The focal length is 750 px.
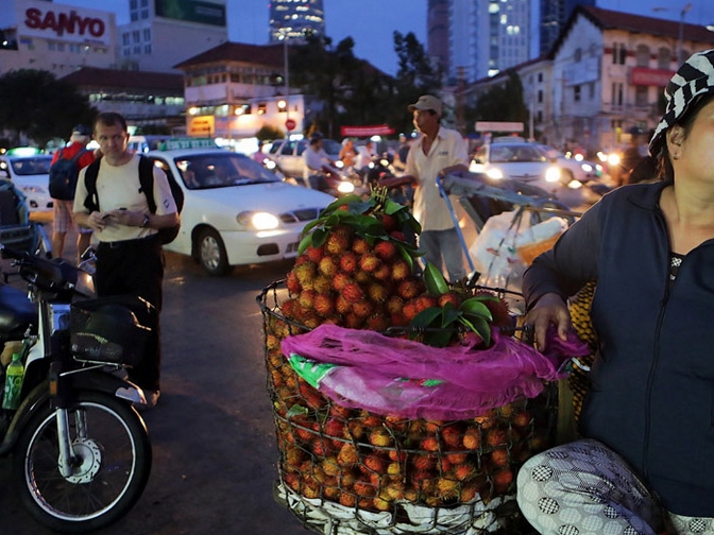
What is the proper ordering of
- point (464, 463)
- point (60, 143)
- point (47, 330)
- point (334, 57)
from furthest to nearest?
1. point (334, 57)
2. point (60, 143)
3. point (47, 330)
4. point (464, 463)

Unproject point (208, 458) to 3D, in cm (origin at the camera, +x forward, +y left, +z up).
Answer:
(449, 87, -113)

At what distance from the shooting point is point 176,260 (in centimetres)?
1177

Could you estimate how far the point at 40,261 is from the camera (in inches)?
153

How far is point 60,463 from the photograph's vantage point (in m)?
3.70

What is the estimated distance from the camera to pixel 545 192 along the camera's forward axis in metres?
5.65

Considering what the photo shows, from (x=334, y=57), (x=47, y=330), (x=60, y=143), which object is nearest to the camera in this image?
(x=47, y=330)

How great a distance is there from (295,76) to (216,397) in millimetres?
56174

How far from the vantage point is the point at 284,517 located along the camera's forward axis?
379cm

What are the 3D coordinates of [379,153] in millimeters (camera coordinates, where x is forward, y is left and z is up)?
(32462, -1002, 4948)

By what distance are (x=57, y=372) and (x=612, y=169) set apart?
4665mm

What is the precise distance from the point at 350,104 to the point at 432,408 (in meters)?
57.1

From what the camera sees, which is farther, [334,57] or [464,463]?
[334,57]

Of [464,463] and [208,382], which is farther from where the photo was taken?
[208,382]

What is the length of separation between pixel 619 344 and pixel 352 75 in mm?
57187

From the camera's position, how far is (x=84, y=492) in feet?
13.0

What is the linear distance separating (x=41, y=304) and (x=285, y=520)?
164 cm

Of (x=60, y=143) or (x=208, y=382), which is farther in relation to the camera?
(x=60, y=143)

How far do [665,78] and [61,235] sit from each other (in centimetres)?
5515

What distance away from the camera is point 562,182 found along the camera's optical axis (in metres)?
20.8

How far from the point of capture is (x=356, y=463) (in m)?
1.65

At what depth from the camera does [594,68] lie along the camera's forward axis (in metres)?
56.4

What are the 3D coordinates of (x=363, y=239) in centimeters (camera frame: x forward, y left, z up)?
(194, -2, 7)
